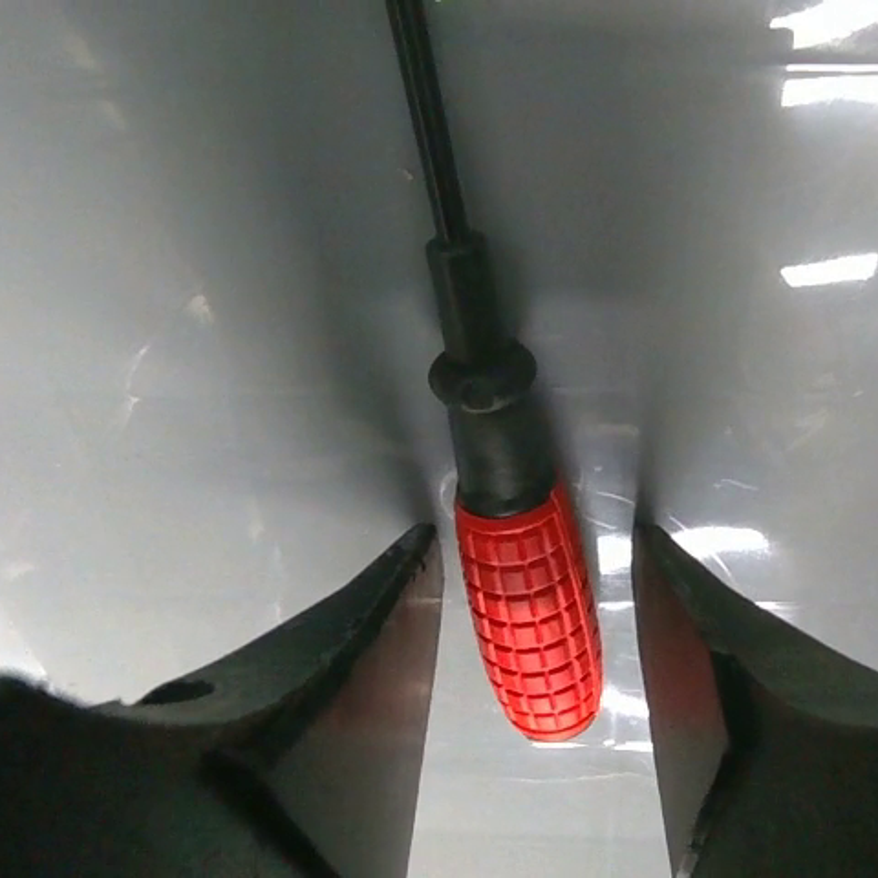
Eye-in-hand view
The z-distance from the camera to the screwdriver seen at (525, 613) is 14 centimeters.
The gap from the gripper tips to the dark grey bin seen at (138, 331) is around 8 centimeters.
